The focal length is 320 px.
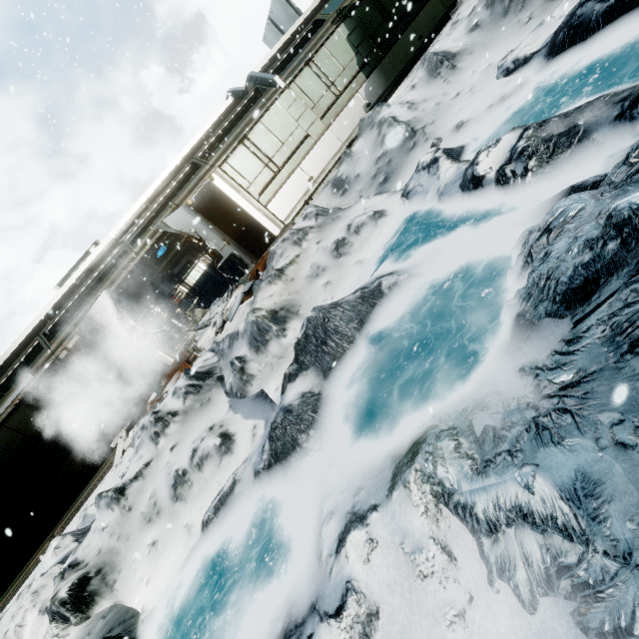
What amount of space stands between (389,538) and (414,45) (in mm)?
15638

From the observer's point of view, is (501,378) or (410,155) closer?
(501,378)

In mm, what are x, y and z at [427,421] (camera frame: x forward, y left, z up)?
(2559, -868, -820)

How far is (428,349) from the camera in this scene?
11.3ft

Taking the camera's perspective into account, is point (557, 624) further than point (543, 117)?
No

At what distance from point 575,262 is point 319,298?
4.23m

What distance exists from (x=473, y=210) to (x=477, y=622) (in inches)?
163

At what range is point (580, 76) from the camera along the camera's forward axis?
4.35 metres

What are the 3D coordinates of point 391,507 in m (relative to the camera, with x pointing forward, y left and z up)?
(2.14, -0.48, -1.26)

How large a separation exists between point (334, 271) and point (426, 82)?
573 centimetres

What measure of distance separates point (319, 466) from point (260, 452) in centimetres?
123

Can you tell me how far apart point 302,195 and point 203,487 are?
9101 mm

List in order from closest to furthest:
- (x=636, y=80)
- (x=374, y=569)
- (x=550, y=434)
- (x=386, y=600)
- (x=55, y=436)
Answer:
1. (x=550, y=434)
2. (x=386, y=600)
3. (x=374, y=569)
4. (x=636, y=80)
5. (x=55, y=436)

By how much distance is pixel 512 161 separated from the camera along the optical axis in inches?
140

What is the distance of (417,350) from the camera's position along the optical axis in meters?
3.58

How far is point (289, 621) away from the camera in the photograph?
232cm

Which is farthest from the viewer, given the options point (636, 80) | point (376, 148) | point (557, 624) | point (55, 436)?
point (55, 436)

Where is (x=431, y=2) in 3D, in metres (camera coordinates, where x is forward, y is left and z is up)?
(12.12, -4.26, 12.02)

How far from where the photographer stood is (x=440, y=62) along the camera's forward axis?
7.66 metres

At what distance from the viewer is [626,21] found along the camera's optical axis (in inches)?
152

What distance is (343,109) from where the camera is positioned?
36.5 ft

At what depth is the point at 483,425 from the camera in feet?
6.77

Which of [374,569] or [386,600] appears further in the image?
[374,569]
